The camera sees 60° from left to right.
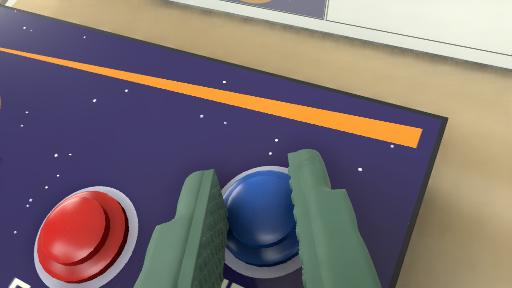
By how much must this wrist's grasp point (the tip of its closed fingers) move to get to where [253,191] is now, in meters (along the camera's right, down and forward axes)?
(-0.001, 0.002, 0.002)

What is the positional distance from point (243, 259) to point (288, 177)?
0.033 m

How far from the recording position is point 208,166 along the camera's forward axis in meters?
0.175

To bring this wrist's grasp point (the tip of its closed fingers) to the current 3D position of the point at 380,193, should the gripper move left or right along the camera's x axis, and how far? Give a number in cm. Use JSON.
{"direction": "right", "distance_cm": 4.3}

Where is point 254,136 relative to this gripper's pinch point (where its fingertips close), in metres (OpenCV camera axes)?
(-0.001, -0.017, 0.026)

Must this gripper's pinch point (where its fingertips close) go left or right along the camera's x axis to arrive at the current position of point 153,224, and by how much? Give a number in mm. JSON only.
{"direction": "left", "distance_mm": 39}

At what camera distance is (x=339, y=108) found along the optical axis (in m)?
0.177

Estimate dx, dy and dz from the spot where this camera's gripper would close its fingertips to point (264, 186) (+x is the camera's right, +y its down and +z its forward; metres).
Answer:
(0.002, 0.000, 0.002)

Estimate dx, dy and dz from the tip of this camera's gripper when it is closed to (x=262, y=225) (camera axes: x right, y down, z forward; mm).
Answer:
(2, 13, -5)

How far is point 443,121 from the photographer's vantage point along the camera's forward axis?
6.52 inches

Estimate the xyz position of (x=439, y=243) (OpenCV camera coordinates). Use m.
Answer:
(0.082, 0.044, 0.198)

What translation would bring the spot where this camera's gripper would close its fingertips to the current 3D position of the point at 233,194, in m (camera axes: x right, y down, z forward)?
(-0.008, 0.003, 0.004)

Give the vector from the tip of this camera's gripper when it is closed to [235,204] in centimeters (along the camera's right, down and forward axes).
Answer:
(-0.7, 0.6, 0.1)

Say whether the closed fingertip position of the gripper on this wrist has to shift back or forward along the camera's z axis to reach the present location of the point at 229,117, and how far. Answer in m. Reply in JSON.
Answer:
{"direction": "forward", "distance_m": 0.032}

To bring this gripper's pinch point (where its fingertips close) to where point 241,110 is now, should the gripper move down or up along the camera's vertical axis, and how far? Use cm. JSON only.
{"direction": "up", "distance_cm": 2.8}

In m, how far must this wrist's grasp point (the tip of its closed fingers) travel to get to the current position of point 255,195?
0.004

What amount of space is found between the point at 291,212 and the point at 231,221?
0.021m

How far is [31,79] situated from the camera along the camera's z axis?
0.714 ft

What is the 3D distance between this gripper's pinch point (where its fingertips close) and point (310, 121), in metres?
0.040

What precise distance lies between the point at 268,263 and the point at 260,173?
0.033m
